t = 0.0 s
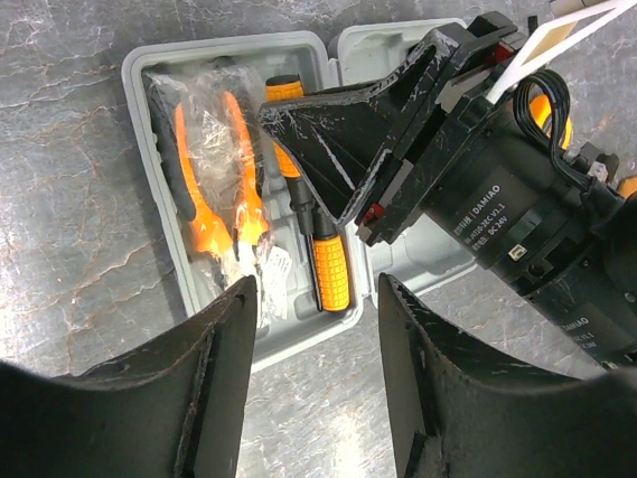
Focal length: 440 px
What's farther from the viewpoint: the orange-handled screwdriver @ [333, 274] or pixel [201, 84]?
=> The orange-handled screwdriver @ [333, 274]
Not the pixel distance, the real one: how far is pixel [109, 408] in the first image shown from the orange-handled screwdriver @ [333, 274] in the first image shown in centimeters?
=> Approx. 25.6 centimeters
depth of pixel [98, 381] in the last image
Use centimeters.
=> Approx. 6.4 centimeters
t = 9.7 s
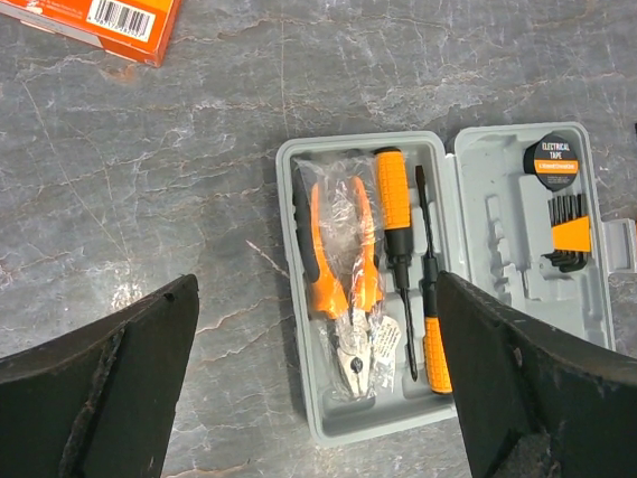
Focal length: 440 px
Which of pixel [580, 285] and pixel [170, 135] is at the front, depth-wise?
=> Pixel [170, 135]
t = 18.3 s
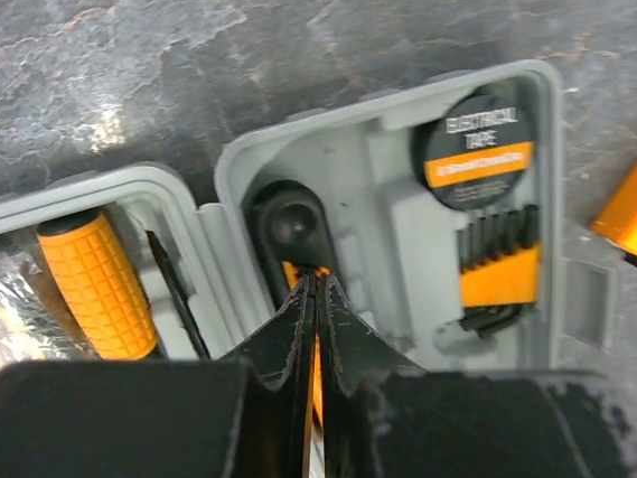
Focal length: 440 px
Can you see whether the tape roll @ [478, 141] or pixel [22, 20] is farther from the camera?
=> The tape roll @ [478, 141]
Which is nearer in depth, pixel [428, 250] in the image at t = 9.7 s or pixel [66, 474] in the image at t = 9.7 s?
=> Pixel [66, 474] in the image at t = 9.7 s
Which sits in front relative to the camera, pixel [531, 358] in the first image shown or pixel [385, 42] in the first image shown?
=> Pixel [385, 42] in the first image shown
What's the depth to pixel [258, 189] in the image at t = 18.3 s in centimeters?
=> Approx. 15.0 centimeters
